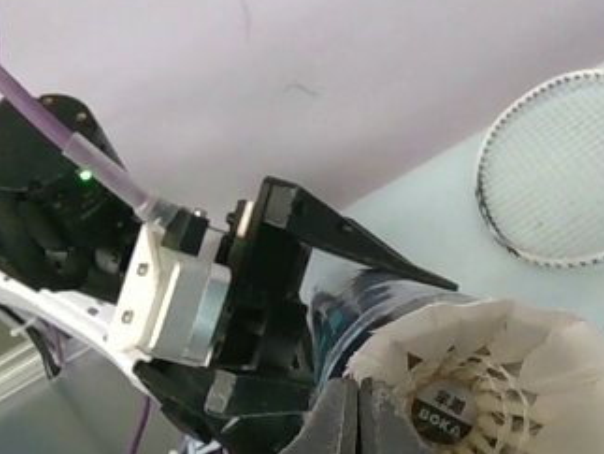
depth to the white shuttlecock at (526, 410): 16 centimeters
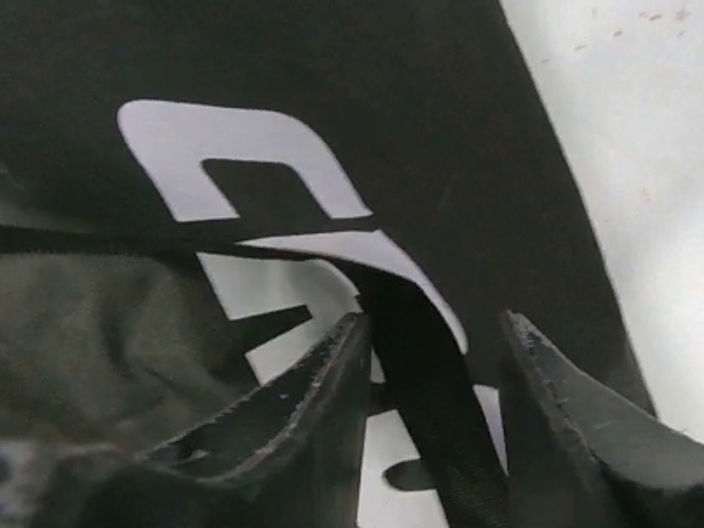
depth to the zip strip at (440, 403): 21 centimeters
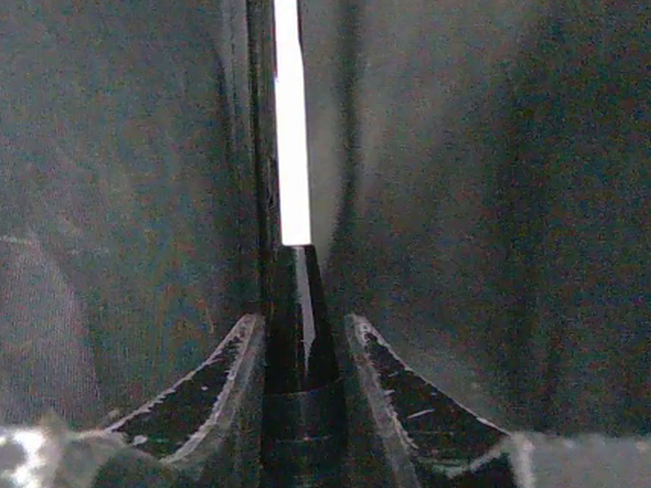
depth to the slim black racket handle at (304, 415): 12 centimeters
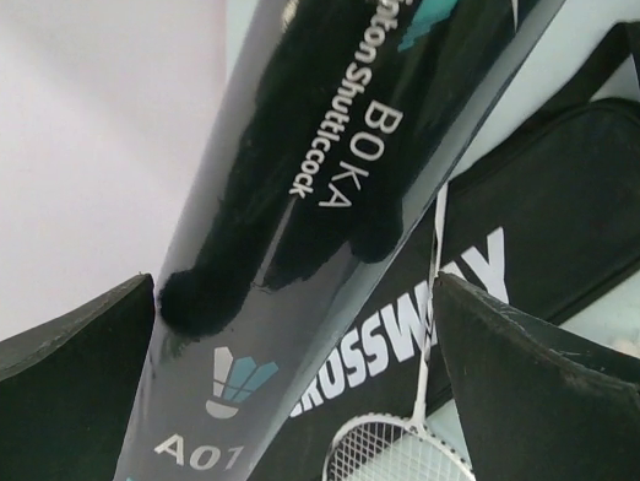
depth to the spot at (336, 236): 12 centimeters
